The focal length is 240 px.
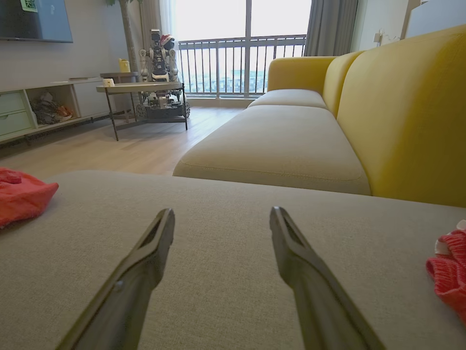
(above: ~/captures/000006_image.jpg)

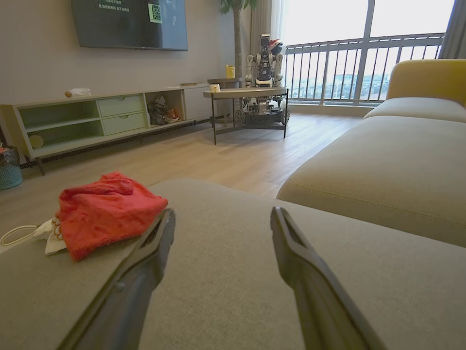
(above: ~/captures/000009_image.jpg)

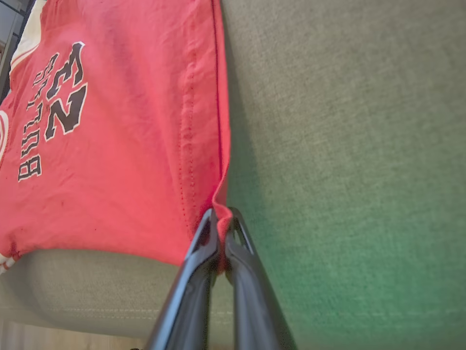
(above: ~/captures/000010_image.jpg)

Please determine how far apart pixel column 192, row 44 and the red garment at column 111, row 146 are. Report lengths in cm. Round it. Straight-line distance, pixel column 192, row 44 to the red garment at column 111, row 146: 9 cm.
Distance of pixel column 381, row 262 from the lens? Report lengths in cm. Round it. The camera sees pixel column 381, row 262 at a depth of 10 cm.
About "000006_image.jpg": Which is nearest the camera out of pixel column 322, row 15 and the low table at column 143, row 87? Of pixel column 322, row 15 and the low table at column 143, row 87, the one in front from the camera's view is the low table at column 143, row 87.
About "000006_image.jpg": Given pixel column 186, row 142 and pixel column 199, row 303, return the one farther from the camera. Of pixel column 186, row 142 and pixel column 199, row 303, the one with the larger depth is pixel column 186, row 142.
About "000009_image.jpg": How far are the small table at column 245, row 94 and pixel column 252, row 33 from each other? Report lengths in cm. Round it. The Euclidean distance from the small table at column 245, row 94 to pixel column 252, row 33 measures 241 cm.
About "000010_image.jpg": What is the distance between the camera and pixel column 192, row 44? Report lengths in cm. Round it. In camera coordinates, pixel column 192, row 44 has a depth of 15 cm.
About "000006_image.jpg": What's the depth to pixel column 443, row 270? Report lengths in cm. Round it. The camera is separated from pixel column 443, row 270 by 24 cm.
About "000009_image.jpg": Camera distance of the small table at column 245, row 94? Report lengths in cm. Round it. Looking through the camera, the small table at column 245, row 94 is about 211 cm away.
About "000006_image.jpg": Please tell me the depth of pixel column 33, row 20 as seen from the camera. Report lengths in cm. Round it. Looking through the camera, pixel column 33, row 20 is about 215 cm away.
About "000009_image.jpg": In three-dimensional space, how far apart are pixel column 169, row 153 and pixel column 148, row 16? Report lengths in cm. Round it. Measured point to point, pixel column 169, row 153 and pixel column 148, row 16 are 144 cm apart.
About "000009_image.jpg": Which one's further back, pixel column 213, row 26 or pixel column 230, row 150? Of pixel column 213, row 26 and pixel column 230, row 150, the more remote from the camera is pixel column 213, row 26.
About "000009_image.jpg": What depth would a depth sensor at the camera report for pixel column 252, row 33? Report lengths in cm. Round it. Relative to the camera, pixel column 252, row 33 sits at a depth of 396 cm.
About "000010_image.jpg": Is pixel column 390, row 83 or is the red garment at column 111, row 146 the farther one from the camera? Of pixel column 390, row 83 and the red garment at column 111, row 146, the more distant from the viewpoint is the red garment at column 111, row 146.
